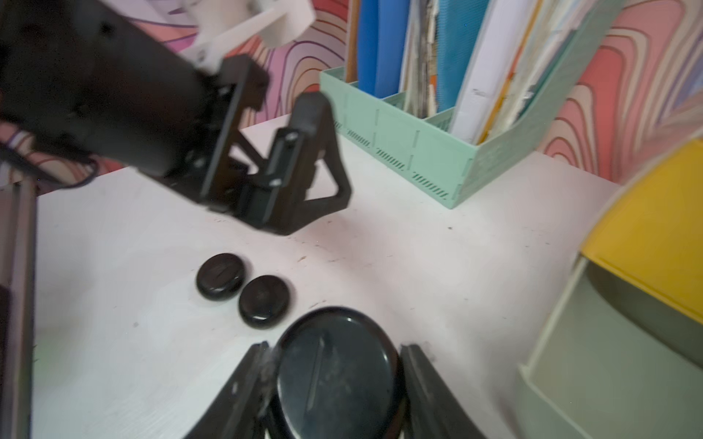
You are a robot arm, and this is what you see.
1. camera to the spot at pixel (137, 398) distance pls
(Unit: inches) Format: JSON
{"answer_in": 7.5}
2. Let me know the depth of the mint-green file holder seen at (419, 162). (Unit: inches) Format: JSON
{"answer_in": 14.4}
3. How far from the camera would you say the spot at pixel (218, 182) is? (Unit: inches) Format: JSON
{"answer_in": 4.5}
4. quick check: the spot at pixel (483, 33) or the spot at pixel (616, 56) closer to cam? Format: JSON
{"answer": "spot at pixel (483, 33)"}
